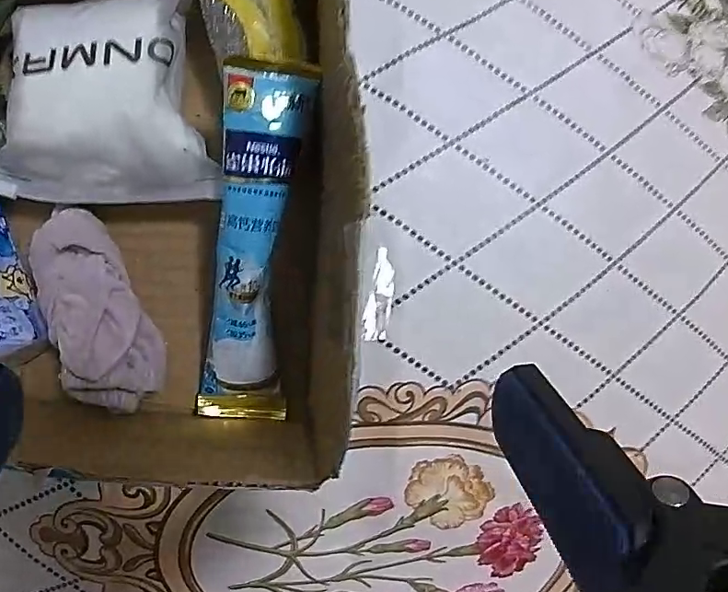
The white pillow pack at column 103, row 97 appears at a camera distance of 22 centimeters.
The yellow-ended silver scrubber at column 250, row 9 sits 24 centimeters from the camera.
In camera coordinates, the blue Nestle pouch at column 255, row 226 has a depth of 24 centimeters.
